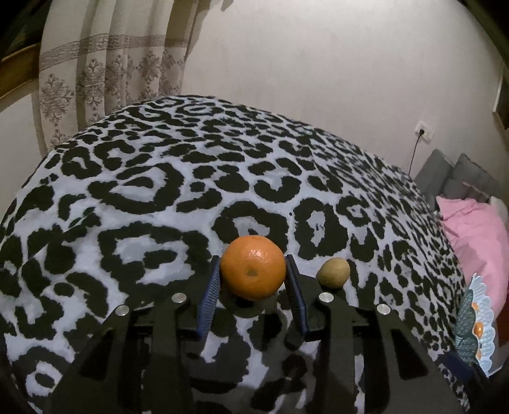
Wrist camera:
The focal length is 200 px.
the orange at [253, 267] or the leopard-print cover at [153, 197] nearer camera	The orange.
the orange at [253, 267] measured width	3.7 cm.
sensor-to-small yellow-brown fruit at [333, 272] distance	14.3 cm.
